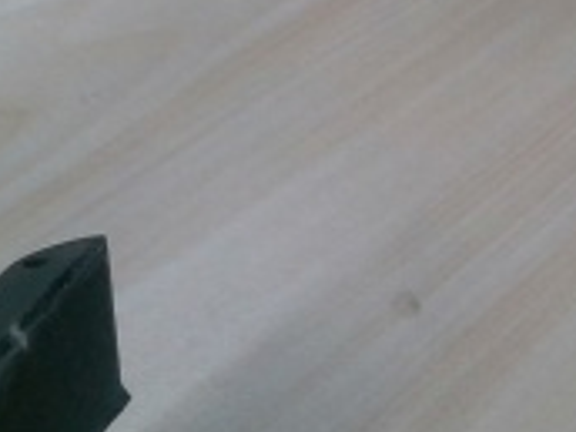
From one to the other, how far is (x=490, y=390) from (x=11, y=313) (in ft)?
0.346

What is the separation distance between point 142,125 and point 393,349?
3.00 inches

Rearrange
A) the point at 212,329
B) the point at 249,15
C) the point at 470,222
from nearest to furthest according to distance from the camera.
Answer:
the point at 212,329, the point at 470,222, the point at 249,15

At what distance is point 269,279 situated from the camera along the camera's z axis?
0.510 feet

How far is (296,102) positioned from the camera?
179 millimetres

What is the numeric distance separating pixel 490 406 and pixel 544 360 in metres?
0.017

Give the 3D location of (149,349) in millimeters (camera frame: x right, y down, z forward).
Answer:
(-27, 27, 144)

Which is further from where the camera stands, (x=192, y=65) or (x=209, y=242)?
(x=192, y=65)

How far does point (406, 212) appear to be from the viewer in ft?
0.553

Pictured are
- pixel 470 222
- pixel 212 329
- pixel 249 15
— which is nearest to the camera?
pixel 212 329

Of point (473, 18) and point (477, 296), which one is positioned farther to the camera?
point (473, 18)

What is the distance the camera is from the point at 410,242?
0.165 meters

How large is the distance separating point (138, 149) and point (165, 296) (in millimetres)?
36

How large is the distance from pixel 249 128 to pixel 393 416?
0.074 meters

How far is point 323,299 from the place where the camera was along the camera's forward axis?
0.155 m

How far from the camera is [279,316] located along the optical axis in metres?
0.152

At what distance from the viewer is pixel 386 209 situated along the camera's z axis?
16.8cm

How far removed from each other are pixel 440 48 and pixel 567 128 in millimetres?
40

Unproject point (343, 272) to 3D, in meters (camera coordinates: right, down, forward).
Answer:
(0.012, 0.013, 0.158)

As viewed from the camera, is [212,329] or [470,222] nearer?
[212,329]

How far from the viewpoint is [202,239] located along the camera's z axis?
15.8cm

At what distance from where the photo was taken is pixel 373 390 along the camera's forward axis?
0.481 feet

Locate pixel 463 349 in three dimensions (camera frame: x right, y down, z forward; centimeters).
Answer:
(3.8, 2.9, 15.4)
